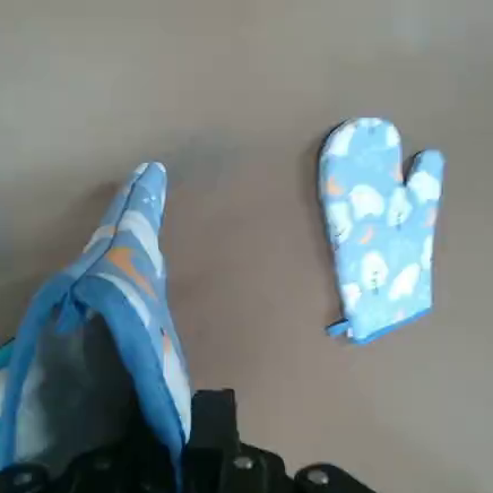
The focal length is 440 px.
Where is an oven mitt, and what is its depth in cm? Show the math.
Pixel: (379, 214)
Edge pixels: (381, 120), (381, 335)
Apparent span = 335 - 120 = 215 px
Actual span ≈ 25.5 cm
Depth = focal length · actual span / apparent span = 440 · 25.5 / 215 = 52.2 cm
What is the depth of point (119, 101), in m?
0.379
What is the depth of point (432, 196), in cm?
52.3
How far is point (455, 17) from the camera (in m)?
0.488
